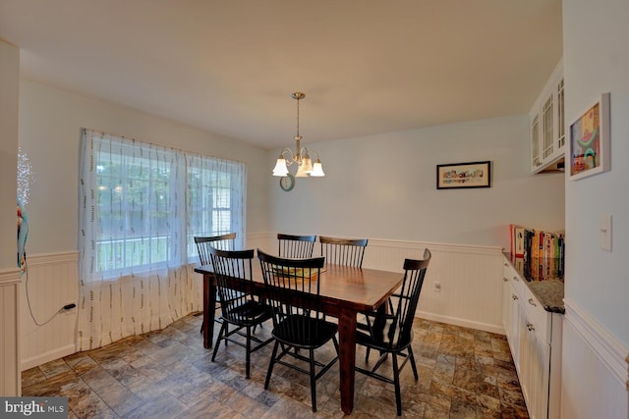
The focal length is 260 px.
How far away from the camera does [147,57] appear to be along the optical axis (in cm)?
180

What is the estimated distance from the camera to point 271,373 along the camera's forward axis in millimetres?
2039

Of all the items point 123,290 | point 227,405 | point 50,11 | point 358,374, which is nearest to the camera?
point 50,11

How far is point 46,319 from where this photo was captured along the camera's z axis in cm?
224

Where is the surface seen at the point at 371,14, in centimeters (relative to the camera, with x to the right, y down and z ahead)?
(30, -102, 138)

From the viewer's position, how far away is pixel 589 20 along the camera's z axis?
102 cm

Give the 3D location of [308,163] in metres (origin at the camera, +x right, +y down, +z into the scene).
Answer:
(-0.05, -0.39, 2.24)

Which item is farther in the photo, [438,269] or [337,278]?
[438,269]

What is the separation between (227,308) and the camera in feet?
7.55

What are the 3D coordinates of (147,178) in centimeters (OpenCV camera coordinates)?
(-180, -34, 285)

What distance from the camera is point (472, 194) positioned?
9.86 feet

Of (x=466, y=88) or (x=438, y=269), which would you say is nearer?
(x=466, y=88)

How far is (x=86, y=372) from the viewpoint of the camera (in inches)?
82.9

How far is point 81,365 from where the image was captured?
2195mm

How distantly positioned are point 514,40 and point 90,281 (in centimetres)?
380

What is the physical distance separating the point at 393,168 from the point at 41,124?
11.7ft

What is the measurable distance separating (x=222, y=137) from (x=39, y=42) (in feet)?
6.93

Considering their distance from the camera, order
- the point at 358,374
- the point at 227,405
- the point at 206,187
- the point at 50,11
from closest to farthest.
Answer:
the point at 50,11 < the point at 227,405 < the point at 358,374 < the point at 206,187

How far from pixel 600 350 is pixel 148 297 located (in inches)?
136

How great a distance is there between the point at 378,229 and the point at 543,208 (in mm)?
1731

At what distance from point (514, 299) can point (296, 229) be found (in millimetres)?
2899

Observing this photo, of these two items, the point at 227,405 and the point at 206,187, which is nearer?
the point at 227,405

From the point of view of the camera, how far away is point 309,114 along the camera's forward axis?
285 centimetres
